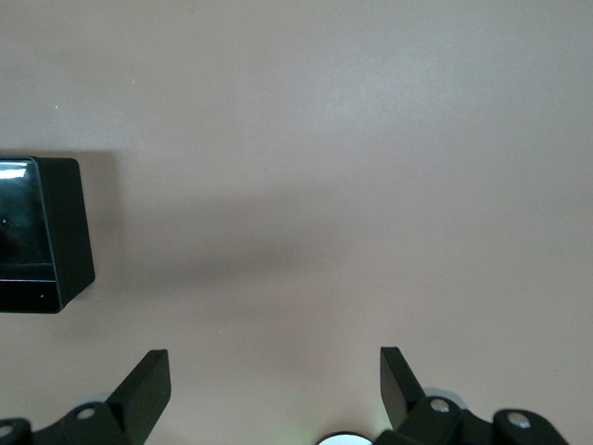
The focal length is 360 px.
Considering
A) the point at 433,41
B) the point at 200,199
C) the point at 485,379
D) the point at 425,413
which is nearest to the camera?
the point at 425,413

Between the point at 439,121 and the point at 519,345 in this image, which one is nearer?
the point at 439,121

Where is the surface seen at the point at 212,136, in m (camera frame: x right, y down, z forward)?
(-0.138, -0.140, 0.574)

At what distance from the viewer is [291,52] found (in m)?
0.534

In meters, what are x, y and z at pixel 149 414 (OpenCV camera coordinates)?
(-0.055, 0.071, 0.131)

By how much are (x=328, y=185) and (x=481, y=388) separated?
1.541ft

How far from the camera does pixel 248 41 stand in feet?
1.754

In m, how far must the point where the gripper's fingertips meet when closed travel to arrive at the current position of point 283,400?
0.596

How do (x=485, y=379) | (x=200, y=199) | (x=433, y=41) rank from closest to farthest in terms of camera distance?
(x=433, y=41) < (x=200, y=199) < (x=485, y=379)

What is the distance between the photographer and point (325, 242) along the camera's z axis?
23.82 inches

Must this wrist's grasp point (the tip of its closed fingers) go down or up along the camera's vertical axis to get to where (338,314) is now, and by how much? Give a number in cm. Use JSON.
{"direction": "down", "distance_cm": 10.1}

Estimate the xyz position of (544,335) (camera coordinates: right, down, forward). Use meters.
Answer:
(0.428, 0.194, 0.619)

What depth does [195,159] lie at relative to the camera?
0.585 metres

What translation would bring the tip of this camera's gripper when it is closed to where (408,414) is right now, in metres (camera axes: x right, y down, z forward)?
(0.045, 0.001, -0.051)

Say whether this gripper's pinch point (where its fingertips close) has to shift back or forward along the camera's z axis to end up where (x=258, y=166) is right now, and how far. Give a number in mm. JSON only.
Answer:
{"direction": "forward", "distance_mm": 417}

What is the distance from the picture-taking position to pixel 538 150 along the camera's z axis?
0.544m

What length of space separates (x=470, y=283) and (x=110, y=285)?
0.638 meters

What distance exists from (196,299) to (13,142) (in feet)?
1.338

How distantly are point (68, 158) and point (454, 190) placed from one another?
626 mm

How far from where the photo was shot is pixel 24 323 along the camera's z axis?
27.05 inches

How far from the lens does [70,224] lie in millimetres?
575

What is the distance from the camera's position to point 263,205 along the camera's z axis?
1.956ft

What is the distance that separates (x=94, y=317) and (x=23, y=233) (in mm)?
194

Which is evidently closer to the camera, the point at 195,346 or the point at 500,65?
the point at 500,65

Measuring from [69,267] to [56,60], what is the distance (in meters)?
0.329

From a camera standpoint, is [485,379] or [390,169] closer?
[390,169]

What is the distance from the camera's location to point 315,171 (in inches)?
22.67
